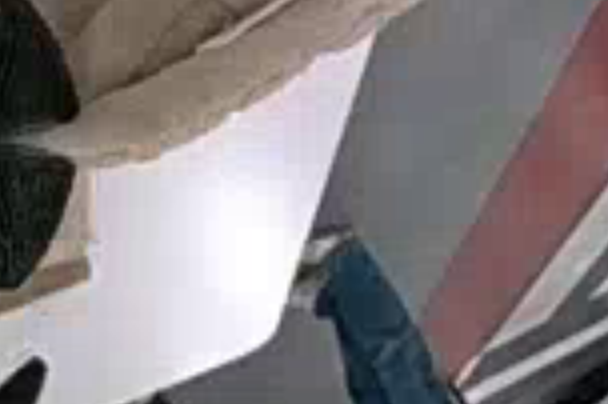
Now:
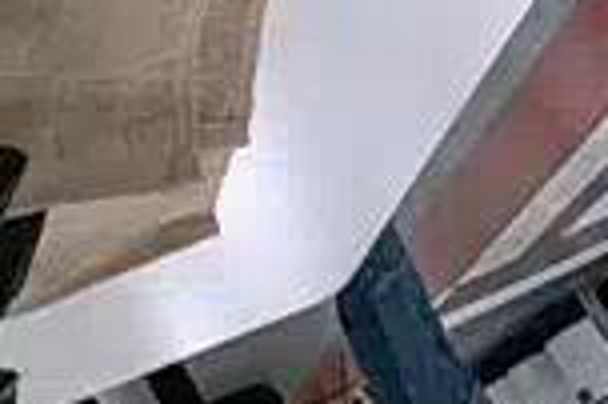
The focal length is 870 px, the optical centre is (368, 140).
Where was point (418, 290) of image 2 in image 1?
[423, 355]
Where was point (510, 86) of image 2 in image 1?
[510, 146]
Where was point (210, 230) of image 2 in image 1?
[82, 264]
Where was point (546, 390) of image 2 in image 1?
out of view
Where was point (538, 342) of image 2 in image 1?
out of view
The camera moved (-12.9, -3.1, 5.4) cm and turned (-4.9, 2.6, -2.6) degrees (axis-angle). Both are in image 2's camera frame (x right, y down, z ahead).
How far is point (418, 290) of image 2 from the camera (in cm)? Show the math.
Same point in image 1: (423, 355)
Lens distortion: small
Without the rotation = (423, 355) rotated by (4.9, -2.6, 2.6) degrees = (375, 279)
Disparity in x = 375 - 418 = -43 px
Pixels from centre = 375 - 368 = 7 px
Depth = (focal length · move right - pixels from centre · move ahead) / disparity = (870 · (-12.9) - 7 · 5.4) / (-43) = (-11223 - 37.8) / (-43) = -11260.8 / (-43) = 261.9 cm
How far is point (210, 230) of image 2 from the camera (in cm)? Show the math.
Same point in image 1: (82, 264)
Lens distortion: small
Without the rotation = (82, 264) rotated by (4.9, -2.6, 2.6) degrees = (36, 176)
Disparity in x = 36 - 210 = -174 px
Pixels from centre = 36 - 368 = -332 px
Depth = (focal length · move right - pixels from centre · move ahead) / disparity = (870 · (-12.9) - (-332) · 5.4) / (-174) = (-11223 - (-1792.8)) / (-174) = -9430.2 / (-174) = 54.2 cm
